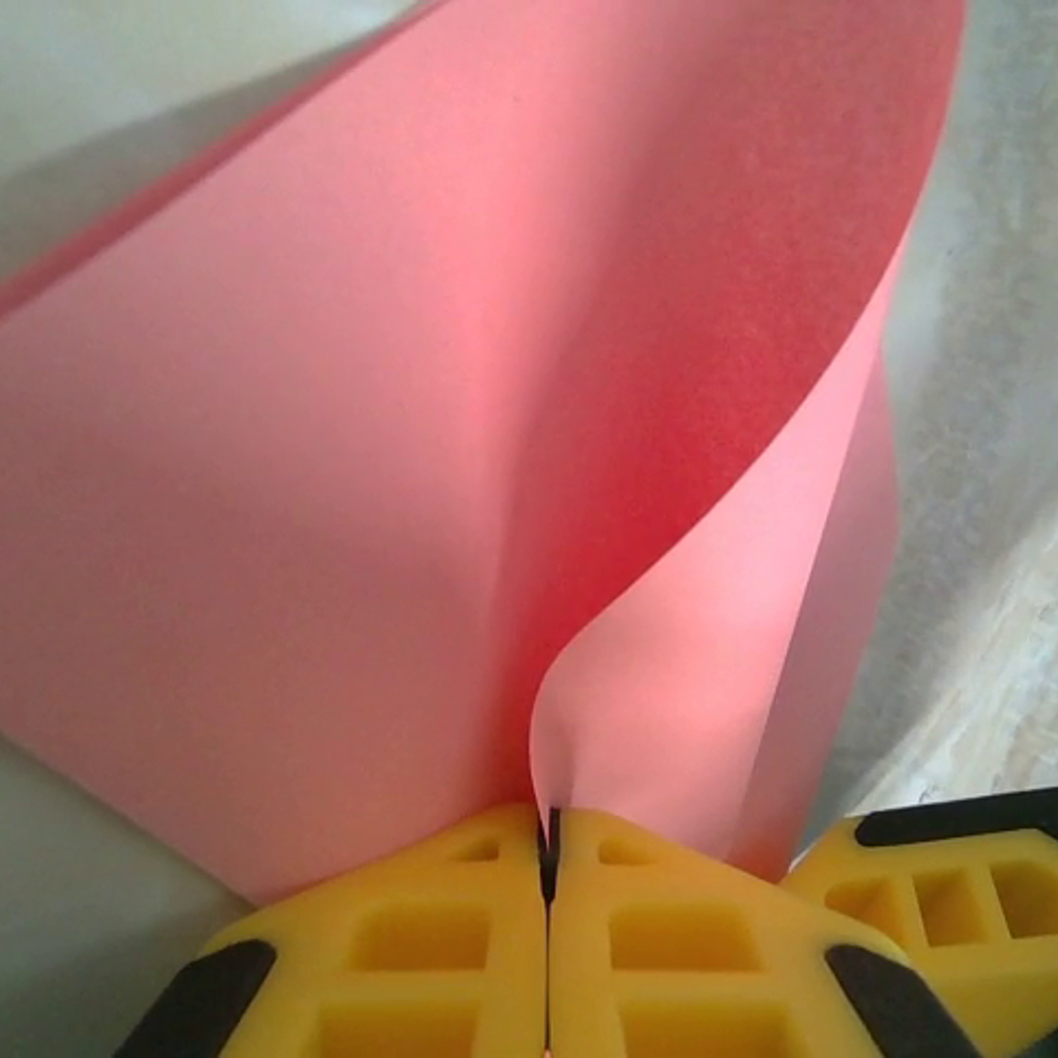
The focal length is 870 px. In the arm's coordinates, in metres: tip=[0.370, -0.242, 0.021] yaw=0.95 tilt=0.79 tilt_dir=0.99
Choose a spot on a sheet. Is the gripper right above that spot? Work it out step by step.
Sheet: at (402, 444)
Where the gripper would land: (526, 835)
Gap right in the picture ≈ -0.014 m
Gap up in the picture ≈ 0.049 m
Picture right, in the arm's axes = (cos(yaw), sin(yaw)) = (cos(0.95), sin(0.95)) = (0.582, 0.813)
Picture up, in the arm's axes = (-sin(yaw), cos(yaw)) = (-0.813, 0.582)
Move = gap right × picture right + gap up × picture up = -0.014 × (0.582, 0.813) + 0.049 × (-0.813, 0.582) = (-0.048, 0.017) m
Goal = tip + move = (0.370, -0.242) + (-0.048, 0.017) = (0.322, -0.225) m
Distance to move = √((-0.048)² + 0.017²) = 0.051 m
Lined up (within 0.02 m)? 0.051 ≥ 0.02, so no
